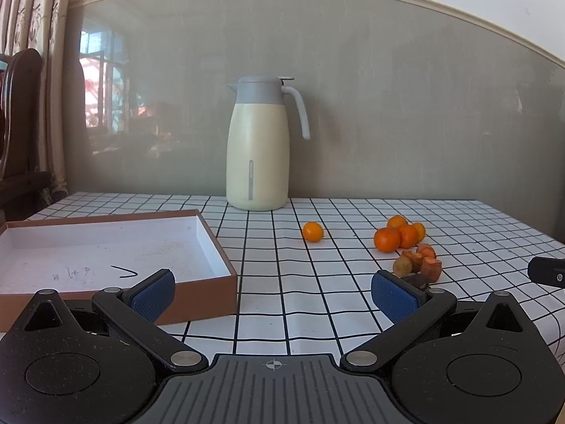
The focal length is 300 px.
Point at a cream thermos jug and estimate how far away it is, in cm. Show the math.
Position in the image: (257, 168)
Edge pixels: (266, 210), (270, 76)
Size in pixels = √((270 - 266)² + (210 - 76)²) = 134 px
Real size ≈ 26.8 cm
Depth = focal length · real size / size in pixels = 300 · 26.8 / 134 = 60.0 cm
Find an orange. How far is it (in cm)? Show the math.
Position in the image: (386, 238)
Edge pixels: (387, 227), (387, 252)
Size in pixels = 252 - 227 = 25 px
Real size ≈ 3.7 cm
Depth = focal length · real size / size in pixels = 300 · 3.7 / 25 = 44.4 cm
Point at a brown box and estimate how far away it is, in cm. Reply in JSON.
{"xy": [75, 256], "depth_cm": 35.7}
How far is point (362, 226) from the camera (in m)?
0.547
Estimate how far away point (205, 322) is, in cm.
27.3
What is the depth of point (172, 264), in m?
0.376
